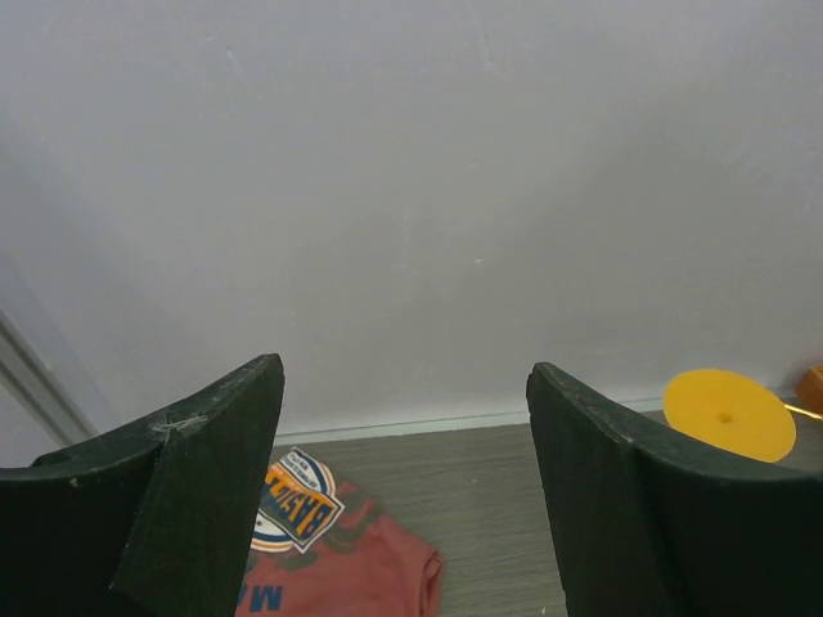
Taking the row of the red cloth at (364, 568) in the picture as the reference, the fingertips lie above it.
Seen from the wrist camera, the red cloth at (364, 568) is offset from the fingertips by 0.044 m left.
